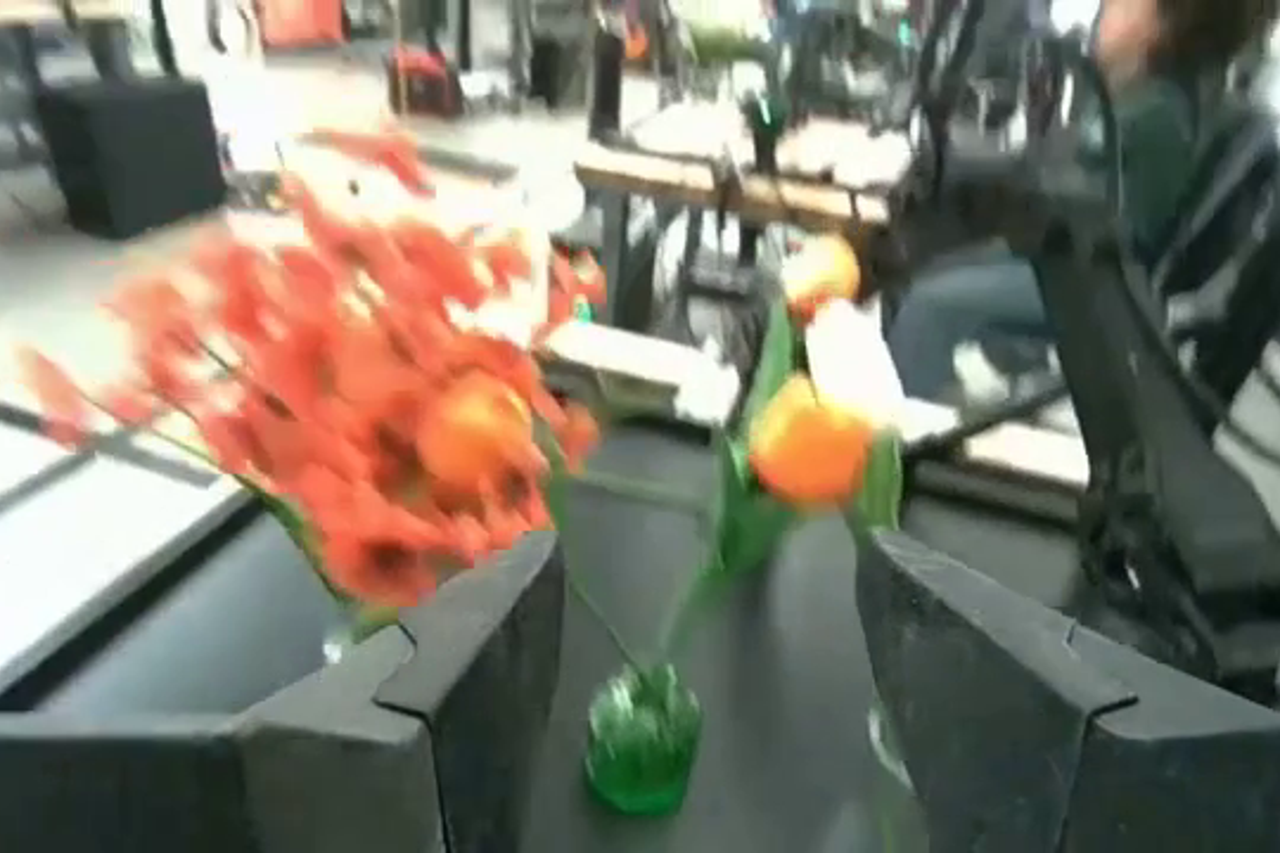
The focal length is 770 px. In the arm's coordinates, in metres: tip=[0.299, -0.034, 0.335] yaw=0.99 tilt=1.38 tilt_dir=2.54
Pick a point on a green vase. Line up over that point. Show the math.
Green vase: at (641, 712)
Spot straight below the gripper: below the image
Gap right in the image ≈ 0.018 m
Gap up in the image ≈ 0.214 m
Image right, in the arm's axes = (cos(yaw), sin(yaw)) = (cos(0.99), sin(0.99)) = (0.549, 0.836)
Image up, in the arm's axes = (-sin(yaw), cos(yaw)) = (-0.836, 0.549)
Move = gap right * image right + gap up * image up = 0.018 * (0.549, 0.836) + 0.214 * (-0.836, 0.549) = (-0.169, 0.133) m
Target = tip + move = (0.299, -0.034) + (-0.169, 0.133) = (0.130, 0.099) m
Length of the move = sqrt((-0.169)^2 + 0.133^2) = 0.215 m
Lined up before the move (within 0.02 m)? 0.215 >= 0.02, so no
